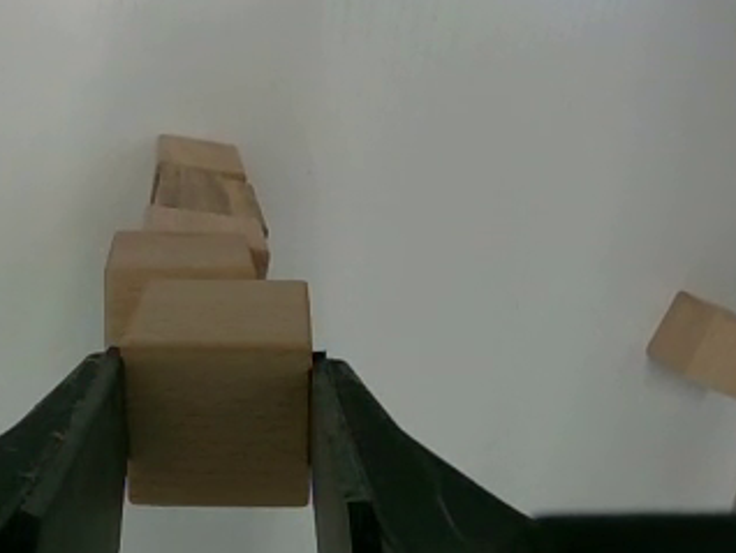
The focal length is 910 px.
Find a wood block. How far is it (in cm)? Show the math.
Position in the image: (702, 343)
Edges: (690, 381), (730, 310)
Size in pixels = √((730 - 690)² + (381 - 310)²) = 81 px
Physical size ≈ 3.2 cm
Depth = focal length · physical size / size in pixels = 910 · 3.2 / 81 = 36.0 cm
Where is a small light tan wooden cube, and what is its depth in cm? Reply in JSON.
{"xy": [142, 253], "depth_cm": 18.5}
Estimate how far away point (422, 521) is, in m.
0.080
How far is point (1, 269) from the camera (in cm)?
35.5
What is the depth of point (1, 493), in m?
0.088
